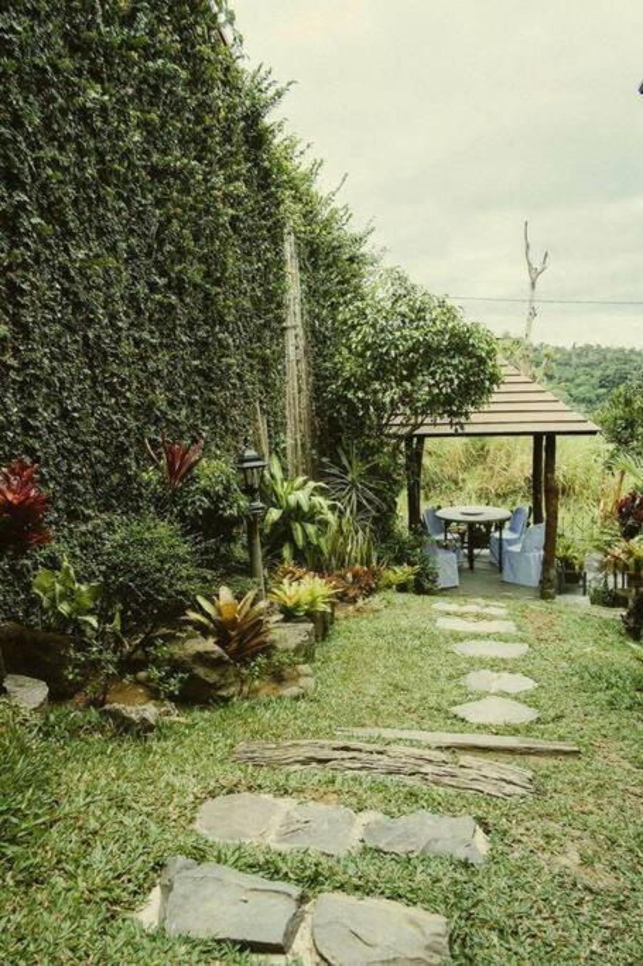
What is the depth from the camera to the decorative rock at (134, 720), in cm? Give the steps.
Edge pixels: (101, 712), (159, 711)
Physical size across the line of sight ≈ 28.2 cm
Size in the image = √((159 − 101)² + (712 − 711)²) = 58 px
Focal length ≈ 620 px
Distance from the camera = focal length × physical size / size in the image = 620 × 28.2 / 58 = 301.4 cm
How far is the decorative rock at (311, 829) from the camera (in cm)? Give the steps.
Edge pixels: (274, 831), (359, 842)
Physical size across the line of sight ≈ 32.8 cm
Size in the image = √((359 − 274)² + (842 − 831)²) = 86 px
Distance from the camera = focal length × physical size / size in the image = 620 × 32.8 / 86 = 236.5 cm
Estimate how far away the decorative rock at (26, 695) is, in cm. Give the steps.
Edge pixels: (5, 693), (49, 693)
Physical size across the line of sight ≈ 20.8 cm
Size in the image = 49 − 5 = 44 px
Distance from the camera = focal length × physical size / size in the image = 620 × 20.8 / 44 = 293.1 cm
